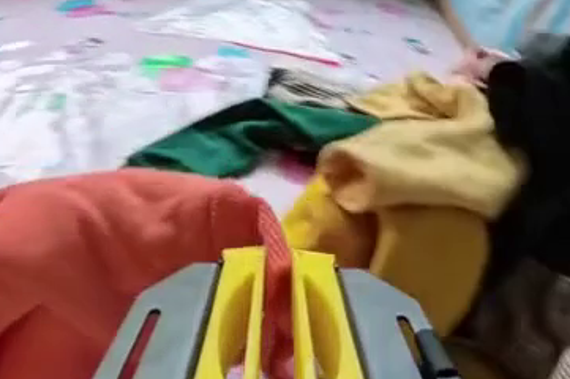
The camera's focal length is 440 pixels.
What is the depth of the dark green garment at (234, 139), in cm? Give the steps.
Physical size ≈ 50.0 cm
Endpoints: (126, 163), (358, 113)
Size in pixels = √((358 − 126)² + (163 − 113)²) = 237 px
Depth = focal length × physical size / size in pixels = 440 × 50.0 / 237 = 92.8 cm
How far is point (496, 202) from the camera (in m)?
0.55
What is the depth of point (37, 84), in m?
1.07
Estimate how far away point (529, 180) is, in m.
0.64
